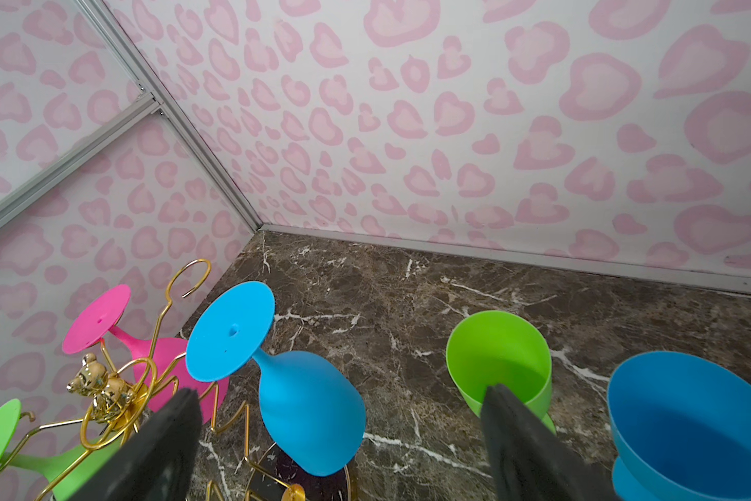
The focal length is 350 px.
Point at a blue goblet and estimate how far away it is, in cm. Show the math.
Position in the image: (312, 407)
Endpoints: (208, 307), (344, 465)
Size in pixels = √((344 - 208)² + (465 - 307)²) = 208 px
Physical size ≈ 18.1 cm
Depth = focal length × physical size / size in pixels = 350 × 18.1 / 208 = 30.5 cm
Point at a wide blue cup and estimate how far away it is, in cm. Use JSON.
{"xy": [699, 433], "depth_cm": 25.9}
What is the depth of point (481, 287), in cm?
53.4
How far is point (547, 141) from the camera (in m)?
0.431
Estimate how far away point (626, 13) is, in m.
0.316
